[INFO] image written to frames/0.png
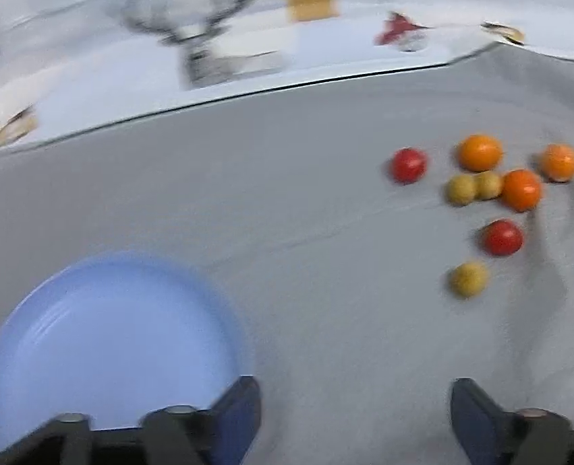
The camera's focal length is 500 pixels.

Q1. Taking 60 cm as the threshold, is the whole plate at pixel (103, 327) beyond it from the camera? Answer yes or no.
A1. No

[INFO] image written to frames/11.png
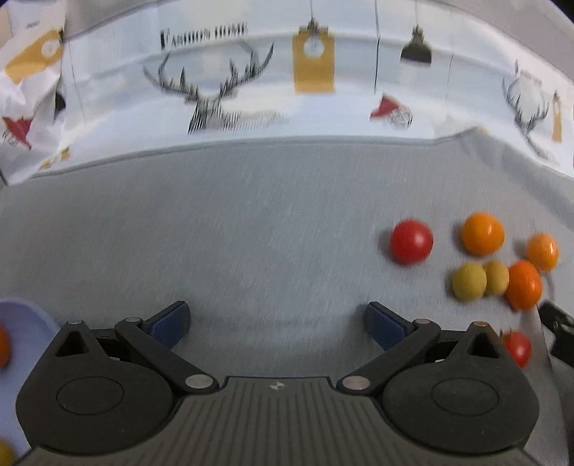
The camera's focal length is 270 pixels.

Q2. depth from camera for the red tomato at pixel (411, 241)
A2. 15.4 cm

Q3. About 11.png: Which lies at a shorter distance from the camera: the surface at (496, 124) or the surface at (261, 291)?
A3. The surface at (261, 291)

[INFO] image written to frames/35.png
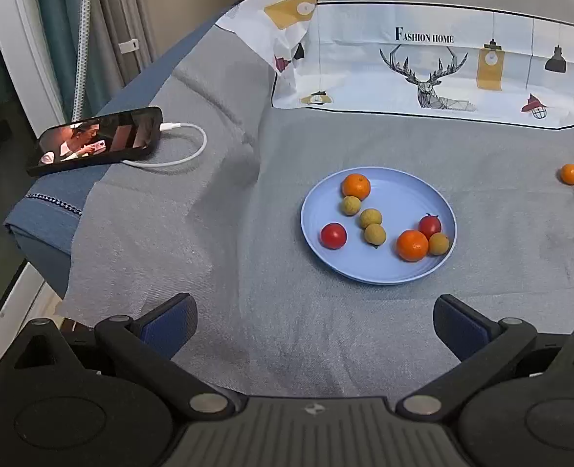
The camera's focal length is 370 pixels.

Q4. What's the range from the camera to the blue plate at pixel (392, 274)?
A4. 40.6 cm

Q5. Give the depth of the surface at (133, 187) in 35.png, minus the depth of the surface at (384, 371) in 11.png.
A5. 25.5 cm

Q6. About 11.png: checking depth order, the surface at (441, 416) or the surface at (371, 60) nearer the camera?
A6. The surface at (441, 416)

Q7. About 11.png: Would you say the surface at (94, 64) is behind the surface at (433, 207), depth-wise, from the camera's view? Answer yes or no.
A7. Yes

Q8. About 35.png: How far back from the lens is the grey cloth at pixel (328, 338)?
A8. 36.5 cm

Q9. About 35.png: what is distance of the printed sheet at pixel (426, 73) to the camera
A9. 68.8 cm

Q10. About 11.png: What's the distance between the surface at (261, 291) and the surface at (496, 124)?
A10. 49.5 cm

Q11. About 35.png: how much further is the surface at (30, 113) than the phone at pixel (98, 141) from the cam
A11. 50.9 cm

